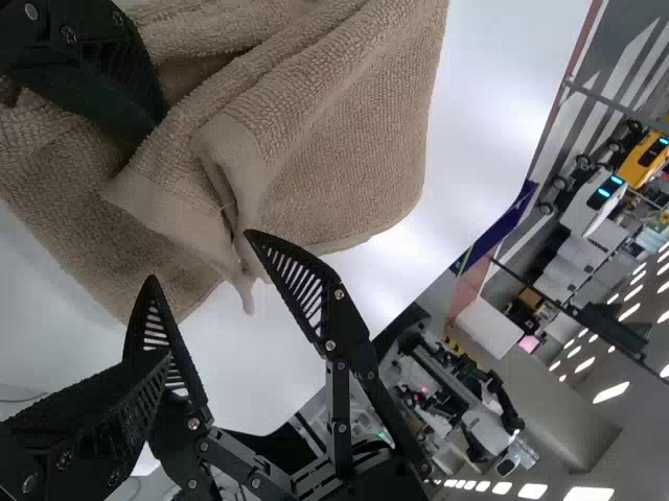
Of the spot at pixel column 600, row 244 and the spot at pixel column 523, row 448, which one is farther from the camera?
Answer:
the spot at pixel column 600, row 244
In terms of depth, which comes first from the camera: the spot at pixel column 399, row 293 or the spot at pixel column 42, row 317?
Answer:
the spot at pixel column 42, row 317
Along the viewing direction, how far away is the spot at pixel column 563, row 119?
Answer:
roughly 3.68 meters
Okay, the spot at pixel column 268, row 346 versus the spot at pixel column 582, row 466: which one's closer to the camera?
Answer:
the spot at pixel column 268, row 346
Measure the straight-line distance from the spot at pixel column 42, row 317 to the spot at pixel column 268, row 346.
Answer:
roughly 0.24 meters
